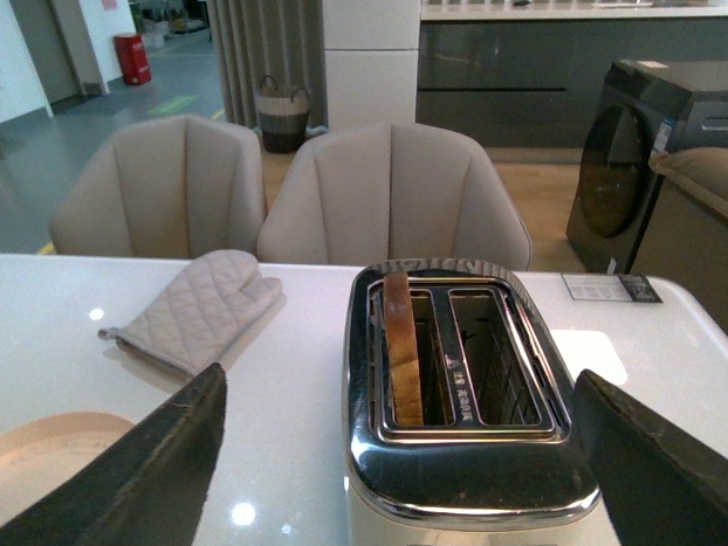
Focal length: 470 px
In the comparison between the bread at (398, 350) and the toaster at (460, 477), the closer to the camera is the toaster.
The vector from the bread at (398, 350) to the toaster at (460, 477) has a length of 9.0 centimetres.
Judging by eye, the surface at (130, 325) is 60.0 centimetres from the camera.
The surface at (448, 251) sits 94.0 centimetres from the camera.
The estimated distance from the surface at (130, 325) to the surface at (324, 197) is 43.0 centimetres.
